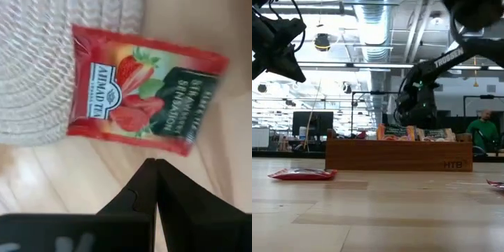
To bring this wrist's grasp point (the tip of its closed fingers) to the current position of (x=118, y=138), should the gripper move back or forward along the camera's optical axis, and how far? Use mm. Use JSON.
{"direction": "forward", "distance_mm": 26}

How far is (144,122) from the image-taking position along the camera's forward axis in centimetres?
12.6

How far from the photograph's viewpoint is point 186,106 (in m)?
0.120

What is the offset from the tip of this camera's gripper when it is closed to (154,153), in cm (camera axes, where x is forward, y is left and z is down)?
(3.8, -0.4, -0.1)

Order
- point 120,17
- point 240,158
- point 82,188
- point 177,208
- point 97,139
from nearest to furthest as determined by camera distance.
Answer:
point 177,208, point 120,17, point 240,158, point 97,139, point 82,188

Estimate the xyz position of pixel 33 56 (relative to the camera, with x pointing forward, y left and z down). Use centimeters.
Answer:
(13.1, 5.2, -3.9)

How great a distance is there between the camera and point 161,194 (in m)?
0.088

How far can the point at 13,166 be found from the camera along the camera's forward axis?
191mm

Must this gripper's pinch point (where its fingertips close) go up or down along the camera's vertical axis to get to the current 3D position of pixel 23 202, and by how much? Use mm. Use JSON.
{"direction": "down", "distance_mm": 50}

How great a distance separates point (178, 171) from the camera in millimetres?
90

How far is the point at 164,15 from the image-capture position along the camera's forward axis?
0.109 meters

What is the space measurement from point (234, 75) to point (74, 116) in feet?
0.292

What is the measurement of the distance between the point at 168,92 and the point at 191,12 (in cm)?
3.9

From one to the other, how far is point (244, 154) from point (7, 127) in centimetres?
15.5

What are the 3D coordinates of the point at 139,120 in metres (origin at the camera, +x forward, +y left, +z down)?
(0.125, -0.008, -0.003)

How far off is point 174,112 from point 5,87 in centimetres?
10.6

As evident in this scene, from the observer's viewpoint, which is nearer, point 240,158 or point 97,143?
point 240,158

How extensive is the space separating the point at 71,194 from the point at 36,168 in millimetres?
34

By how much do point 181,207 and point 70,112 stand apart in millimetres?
93

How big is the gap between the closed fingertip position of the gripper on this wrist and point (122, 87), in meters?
0.043

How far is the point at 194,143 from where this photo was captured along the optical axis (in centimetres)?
13.5

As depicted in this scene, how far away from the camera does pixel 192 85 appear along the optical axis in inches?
4.46

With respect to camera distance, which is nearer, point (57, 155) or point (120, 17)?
point (120, 17)

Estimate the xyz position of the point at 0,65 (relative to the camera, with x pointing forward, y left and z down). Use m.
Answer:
(0.140, 0.075, -0.037)

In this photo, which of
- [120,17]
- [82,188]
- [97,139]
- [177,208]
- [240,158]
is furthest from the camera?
[82,188]

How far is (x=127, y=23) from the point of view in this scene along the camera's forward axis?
10.9cm

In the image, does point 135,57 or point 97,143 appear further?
point 97,143
